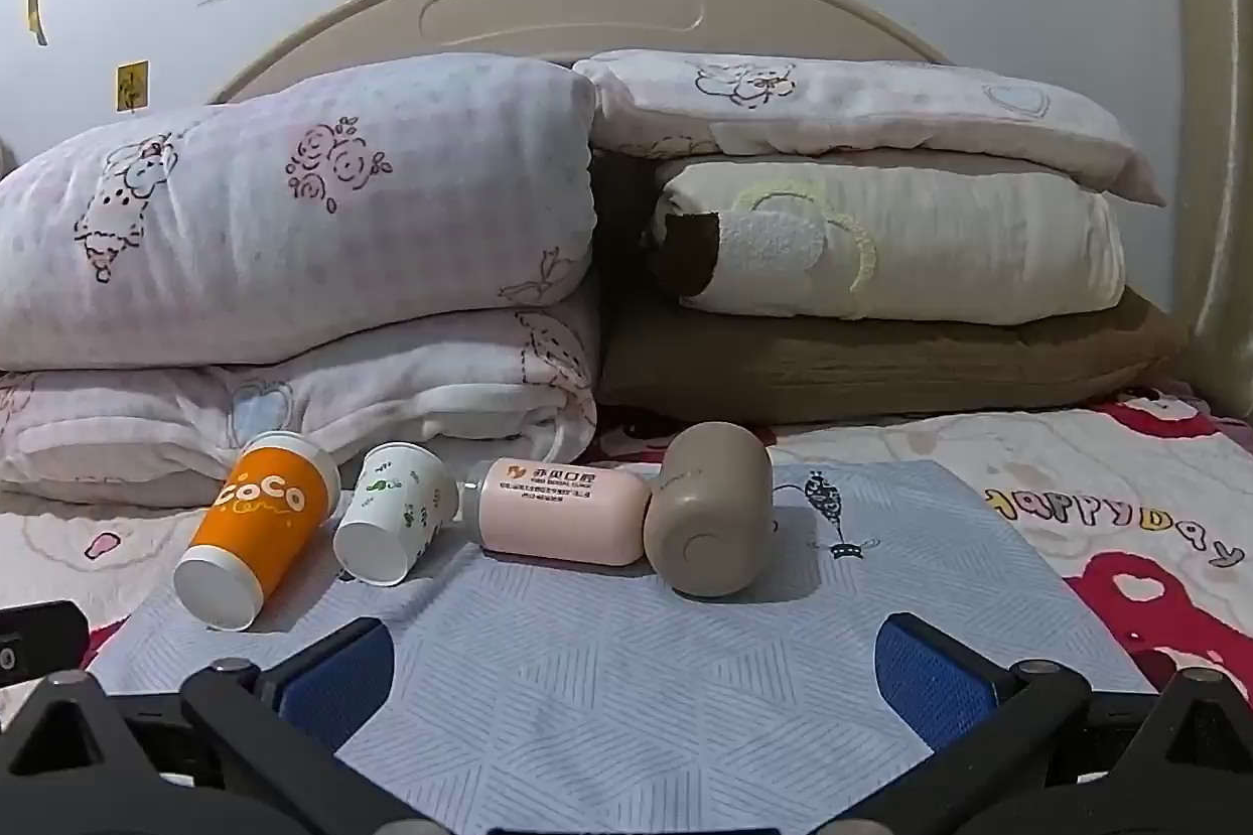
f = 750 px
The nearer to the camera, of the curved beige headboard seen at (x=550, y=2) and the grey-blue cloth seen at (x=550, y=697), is the grey-blue cloth.
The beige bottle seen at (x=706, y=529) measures 7.0 centimeters across.
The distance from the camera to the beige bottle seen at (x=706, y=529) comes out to 41.1 centimeters.
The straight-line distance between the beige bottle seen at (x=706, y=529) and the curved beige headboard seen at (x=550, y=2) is 84.9 centimeters.
